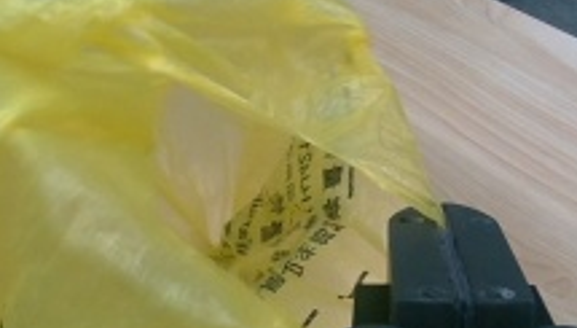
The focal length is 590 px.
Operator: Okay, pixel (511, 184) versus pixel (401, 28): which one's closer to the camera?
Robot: Pixel (511, 184)
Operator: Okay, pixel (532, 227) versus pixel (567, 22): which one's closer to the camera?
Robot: Pixel (532, 227)
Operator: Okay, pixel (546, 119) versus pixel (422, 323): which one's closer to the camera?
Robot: Pixel (422, 323)
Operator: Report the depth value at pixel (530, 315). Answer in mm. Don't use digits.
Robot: Seventy-five millimetres
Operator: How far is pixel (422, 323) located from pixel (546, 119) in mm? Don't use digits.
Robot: Three hundred twenty-eight millimetres
